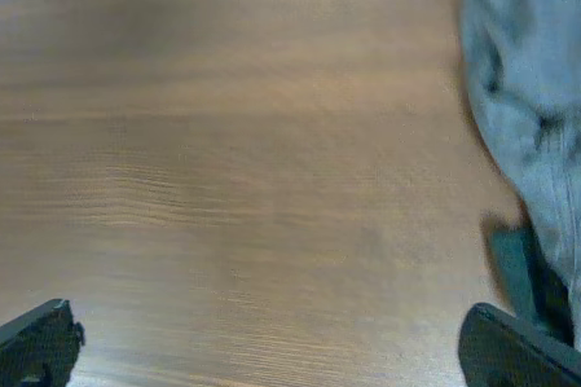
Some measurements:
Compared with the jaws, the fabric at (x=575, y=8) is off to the right.
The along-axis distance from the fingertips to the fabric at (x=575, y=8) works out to 247 mm.
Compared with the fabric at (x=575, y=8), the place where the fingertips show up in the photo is lower.
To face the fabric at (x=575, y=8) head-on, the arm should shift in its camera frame up.
